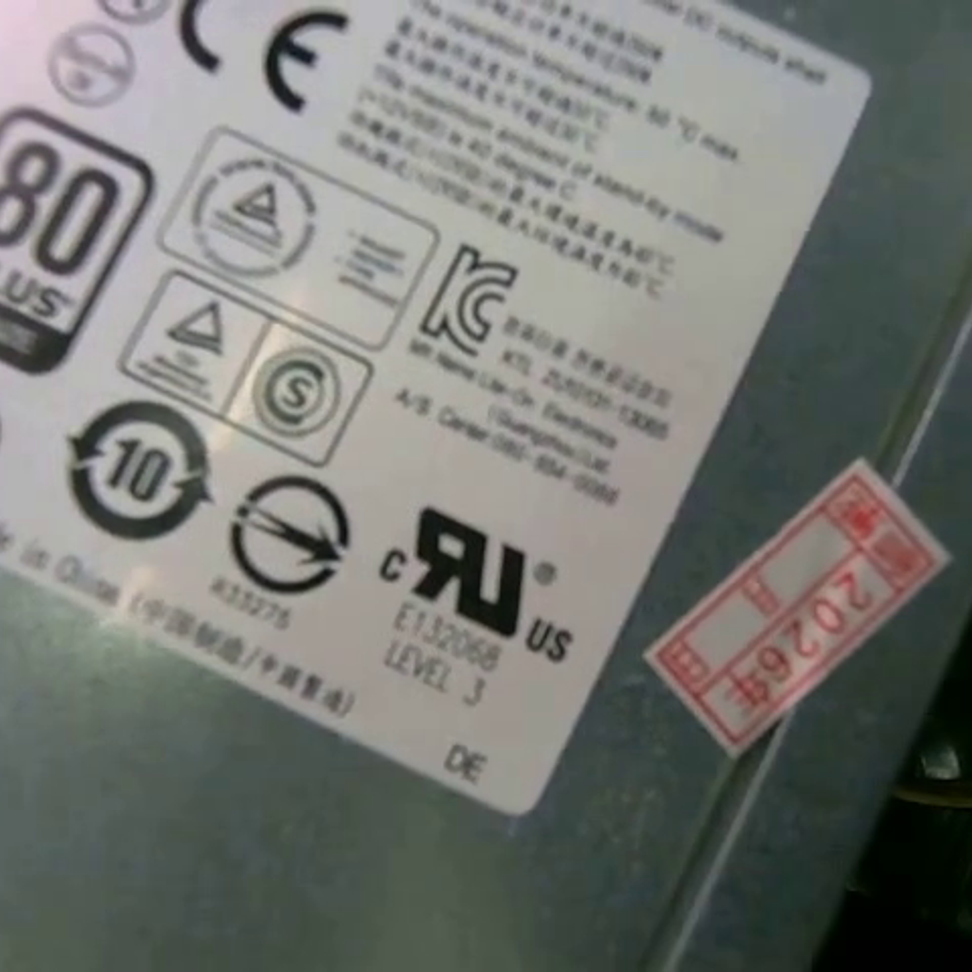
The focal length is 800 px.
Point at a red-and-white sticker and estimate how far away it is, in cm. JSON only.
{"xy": [804, 602], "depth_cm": 4.1}
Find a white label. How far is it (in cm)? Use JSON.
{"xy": [337, 325], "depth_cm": 4.1}
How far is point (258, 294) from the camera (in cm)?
4.1
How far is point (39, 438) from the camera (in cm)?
4.0
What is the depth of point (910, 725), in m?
0.041
